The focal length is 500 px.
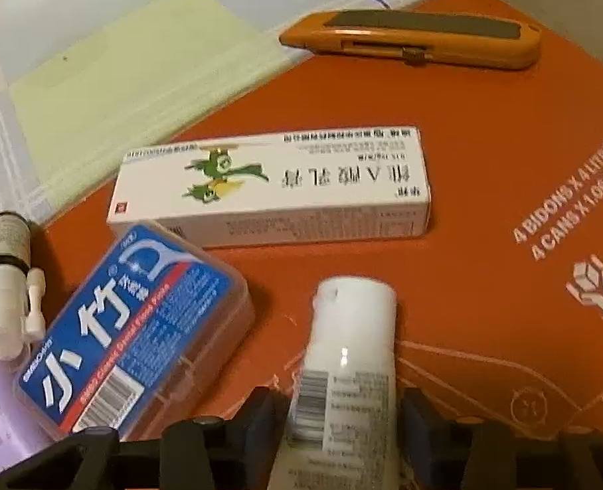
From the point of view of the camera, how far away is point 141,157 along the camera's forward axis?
20.3 cm

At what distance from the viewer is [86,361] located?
0.495ft

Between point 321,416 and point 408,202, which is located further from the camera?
point 408,202

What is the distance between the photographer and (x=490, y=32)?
0.784ft

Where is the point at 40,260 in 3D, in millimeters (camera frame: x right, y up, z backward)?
(-123, -6, -211)

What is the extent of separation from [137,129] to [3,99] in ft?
0.403

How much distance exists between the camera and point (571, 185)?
0.675 ft

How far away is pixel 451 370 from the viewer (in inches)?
6.67

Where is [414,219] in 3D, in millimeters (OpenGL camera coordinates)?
(43, 10, -186)

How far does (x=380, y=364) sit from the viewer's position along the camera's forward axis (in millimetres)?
144

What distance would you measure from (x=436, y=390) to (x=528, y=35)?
20.0 cm

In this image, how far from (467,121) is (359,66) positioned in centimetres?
6.7

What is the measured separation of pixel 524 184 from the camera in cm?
20.8

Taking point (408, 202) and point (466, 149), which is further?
point (466, 149)

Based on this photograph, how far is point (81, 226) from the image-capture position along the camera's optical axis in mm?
218

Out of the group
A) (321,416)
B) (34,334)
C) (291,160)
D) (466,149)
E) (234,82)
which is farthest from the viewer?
(234,82)

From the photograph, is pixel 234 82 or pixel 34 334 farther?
pixel 234 82

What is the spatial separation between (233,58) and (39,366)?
0.635ft

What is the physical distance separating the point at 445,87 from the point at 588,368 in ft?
0.516

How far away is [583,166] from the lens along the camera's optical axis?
0.211 m

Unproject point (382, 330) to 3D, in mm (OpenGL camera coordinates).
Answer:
(25, -26, -149)

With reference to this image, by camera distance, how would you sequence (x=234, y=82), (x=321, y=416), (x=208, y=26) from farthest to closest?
(x=208, y=26), (x=234, y=82), (x=321, y=416)

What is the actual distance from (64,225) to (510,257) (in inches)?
7.94
